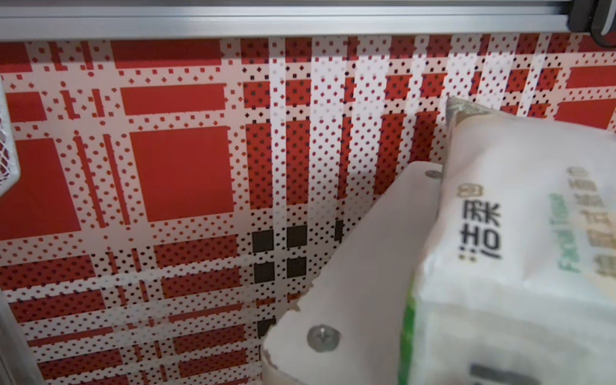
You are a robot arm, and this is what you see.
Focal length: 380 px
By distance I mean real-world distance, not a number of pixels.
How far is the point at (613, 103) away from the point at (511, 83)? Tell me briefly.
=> That's roughly 12.2 cm.
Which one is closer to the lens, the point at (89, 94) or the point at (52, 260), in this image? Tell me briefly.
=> Should be the point at (89, 94).
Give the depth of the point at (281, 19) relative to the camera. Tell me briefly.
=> Somewhere near 22.8 cm.
